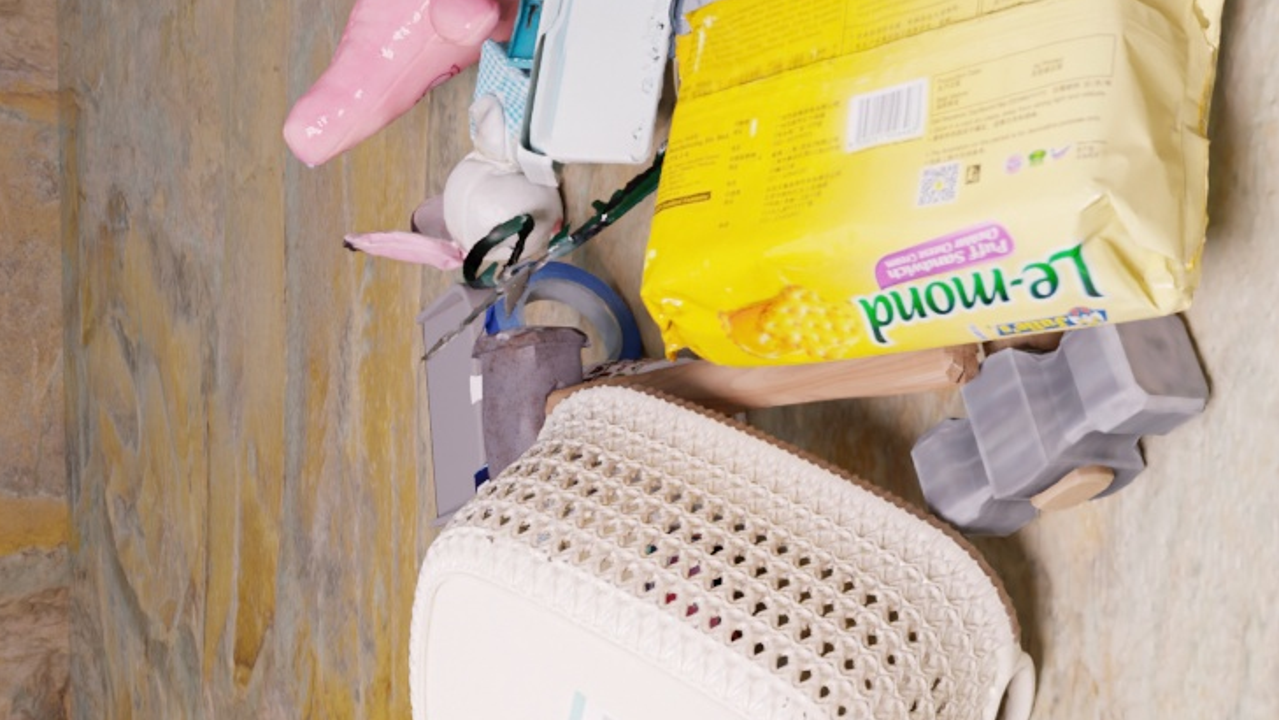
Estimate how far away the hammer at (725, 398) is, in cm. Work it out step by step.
Edges: (479, 367), (971, 376)
Real size across the view: about 22.5 cm
Size in pixels = sqrt((971 - 479)^2 + (376 - 367)^2) = 492 px
Focal length: about 1610 px
Depth = focal length * real size / size in pixels = 1610 * 22.5 / 492 = 73.6 cm
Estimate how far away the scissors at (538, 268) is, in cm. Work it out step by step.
Edges: (422, 355), (643, 355)
Real size across the view: about 12.5 cm
Size in pixels = 643 - 422 = 221 px
Depth = focal length * real size / size in pixels = 1610 * 12.5 / 221 = 91.1 cm
